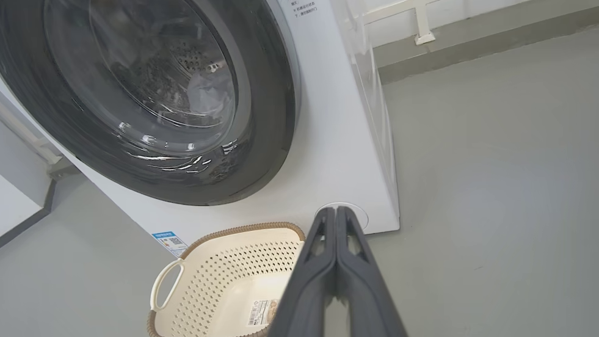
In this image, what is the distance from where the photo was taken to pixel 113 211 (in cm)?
119.8

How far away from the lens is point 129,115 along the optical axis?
542 millimetres

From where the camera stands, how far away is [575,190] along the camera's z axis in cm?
48.9

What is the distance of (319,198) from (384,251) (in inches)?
6.52

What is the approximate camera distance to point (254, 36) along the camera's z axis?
32.9cm

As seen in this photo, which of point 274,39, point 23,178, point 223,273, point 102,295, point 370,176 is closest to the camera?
point 274,39

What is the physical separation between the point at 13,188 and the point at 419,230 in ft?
5.455

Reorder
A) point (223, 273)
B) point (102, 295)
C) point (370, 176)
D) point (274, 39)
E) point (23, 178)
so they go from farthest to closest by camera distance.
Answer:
point (23, 178) → point (102, 295) → point (223, 273) → point (370, 176) → point (274, 39)

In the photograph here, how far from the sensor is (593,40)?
80.4cm

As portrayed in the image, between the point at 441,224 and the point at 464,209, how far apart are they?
0.058 metres

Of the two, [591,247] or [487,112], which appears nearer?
[591,247]

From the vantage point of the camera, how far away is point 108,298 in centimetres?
81.1

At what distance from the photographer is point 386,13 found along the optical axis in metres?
0.999

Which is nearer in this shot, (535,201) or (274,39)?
(274,39)

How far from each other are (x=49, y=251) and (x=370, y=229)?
1234 millimetres

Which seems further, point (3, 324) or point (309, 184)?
point (3, 324)

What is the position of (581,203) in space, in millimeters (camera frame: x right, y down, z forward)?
(484, 61, 466)

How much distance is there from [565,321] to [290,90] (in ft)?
1.541

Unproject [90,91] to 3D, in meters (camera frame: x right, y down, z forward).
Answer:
(-0.339, -0.124, 0.502)

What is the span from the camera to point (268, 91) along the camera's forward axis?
0.371m

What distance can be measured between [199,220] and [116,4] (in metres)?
0.411

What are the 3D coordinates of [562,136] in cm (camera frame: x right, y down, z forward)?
(56.5, -6.9, 59.0)

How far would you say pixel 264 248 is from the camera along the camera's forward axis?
2.007 ft
